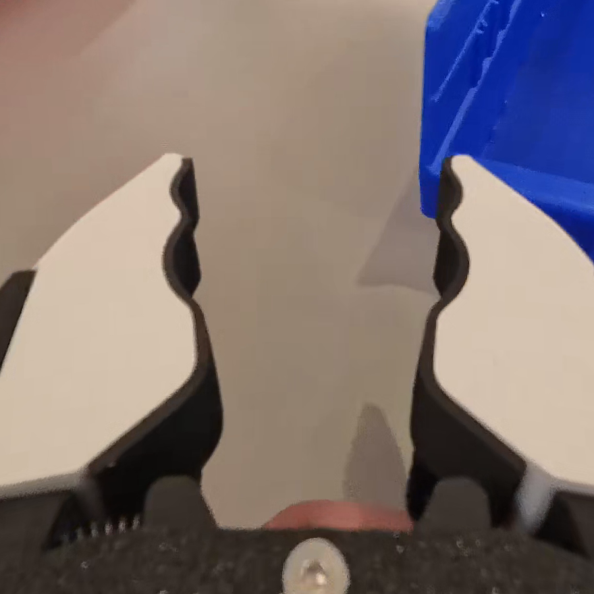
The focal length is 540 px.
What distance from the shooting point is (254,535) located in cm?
5.8

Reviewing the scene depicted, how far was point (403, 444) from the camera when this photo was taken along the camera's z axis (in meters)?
0.194

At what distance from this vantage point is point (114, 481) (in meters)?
0.069

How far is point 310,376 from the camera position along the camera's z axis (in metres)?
0.212

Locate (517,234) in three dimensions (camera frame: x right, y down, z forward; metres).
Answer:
(0.041, -0.012, 0.097)

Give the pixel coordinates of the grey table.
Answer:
(165, 77)

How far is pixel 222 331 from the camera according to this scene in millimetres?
227

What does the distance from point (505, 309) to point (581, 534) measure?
0.105 ft

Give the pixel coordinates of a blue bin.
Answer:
(480, 114)

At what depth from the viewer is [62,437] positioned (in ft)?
0.231

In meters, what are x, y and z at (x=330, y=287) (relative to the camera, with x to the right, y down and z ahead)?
(0.016, -0.006, 0.231)

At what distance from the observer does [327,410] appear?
8.04 inches

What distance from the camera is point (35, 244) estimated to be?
0.873ft
